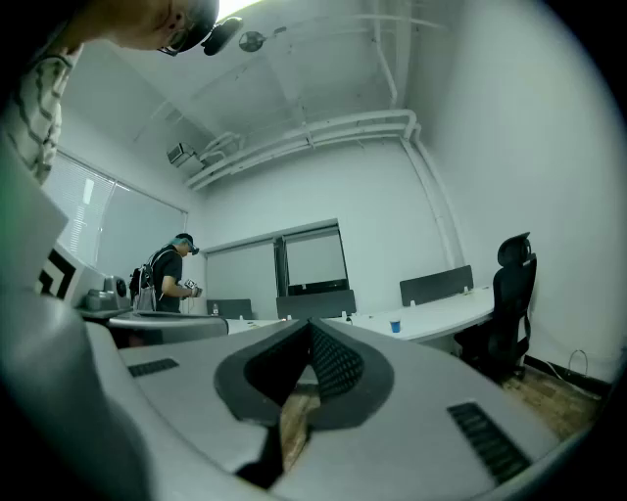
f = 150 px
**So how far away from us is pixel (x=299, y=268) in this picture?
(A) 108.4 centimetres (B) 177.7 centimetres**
B

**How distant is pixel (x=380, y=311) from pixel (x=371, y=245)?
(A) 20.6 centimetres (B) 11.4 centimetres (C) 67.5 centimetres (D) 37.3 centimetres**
C

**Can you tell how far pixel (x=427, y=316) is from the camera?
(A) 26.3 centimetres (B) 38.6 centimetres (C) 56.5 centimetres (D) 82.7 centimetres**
D

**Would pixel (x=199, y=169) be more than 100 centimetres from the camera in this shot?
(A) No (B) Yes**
B

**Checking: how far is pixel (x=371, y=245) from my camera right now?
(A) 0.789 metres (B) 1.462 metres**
B

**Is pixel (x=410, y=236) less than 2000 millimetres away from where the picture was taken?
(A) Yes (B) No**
A

